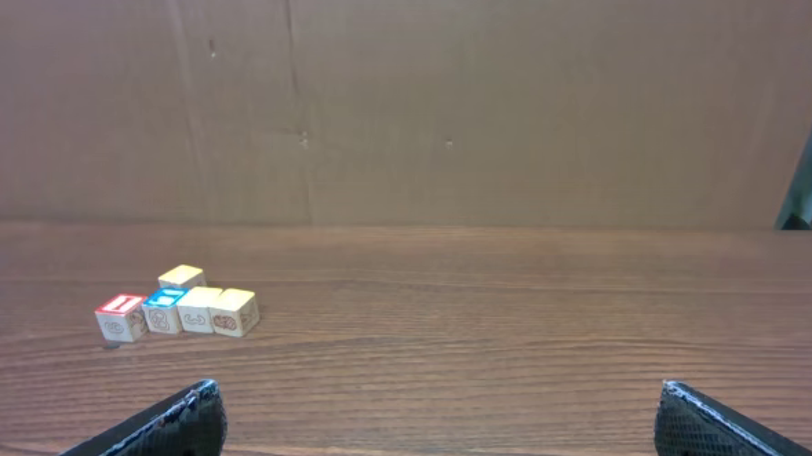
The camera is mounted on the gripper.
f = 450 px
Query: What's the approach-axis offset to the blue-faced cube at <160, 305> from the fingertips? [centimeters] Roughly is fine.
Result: Approximately 27 centimeters
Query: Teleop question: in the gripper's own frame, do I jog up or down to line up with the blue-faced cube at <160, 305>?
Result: Down
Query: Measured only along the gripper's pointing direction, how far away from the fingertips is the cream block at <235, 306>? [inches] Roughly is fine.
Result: Approximately 10 inches
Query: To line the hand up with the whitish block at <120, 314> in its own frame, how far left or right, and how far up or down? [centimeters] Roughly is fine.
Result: 28 centimeters to the left; 15 centimeters down
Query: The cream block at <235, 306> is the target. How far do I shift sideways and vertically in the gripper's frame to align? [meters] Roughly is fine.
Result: 0.18 meters to the left; 0.15 meters down
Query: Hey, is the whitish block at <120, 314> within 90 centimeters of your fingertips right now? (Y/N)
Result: Y
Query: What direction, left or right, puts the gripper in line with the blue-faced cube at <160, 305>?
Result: Left
